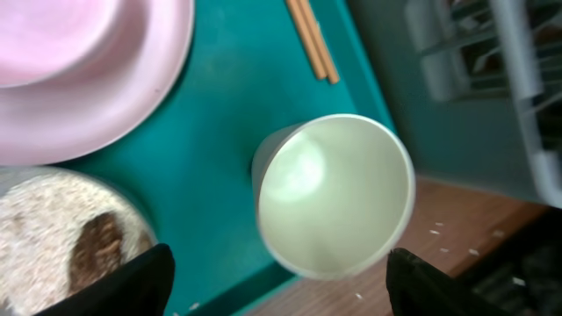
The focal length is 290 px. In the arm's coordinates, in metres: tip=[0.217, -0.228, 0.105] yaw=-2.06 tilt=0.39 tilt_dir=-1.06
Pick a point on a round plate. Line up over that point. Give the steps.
Round plate: at (67, 114)
Spot straight below the gripper: (264, 227)
Gap right in the image ≈ -0.109 m
Gap up in the image ≈ 0.050 m
Image right, in the arm's axes = (cos(yaw), sin(yaw)) = (cos(-2.06), sin(-2.06)) = (-0.470, -0.883)
Image up, in the arm's axes = (-sin(yaw), cos(yaw)) = (0.883, -0.470)
Move = gap right · image right + gap up · image up = -0.109 · (-0.470, -0.883) + 0.050 · (0.883, -0.470) = (0.095, 0.073) m
Goal = tip + move = (0.217, -0.228) + (0.095, 0.073) = (0.312, -0.155) m
Distance to move = √(0.095² + 0.073²) = 0.120 m
Lined up to begin with (within 0.02 m)? 0.120 ≥ 0.02, so no
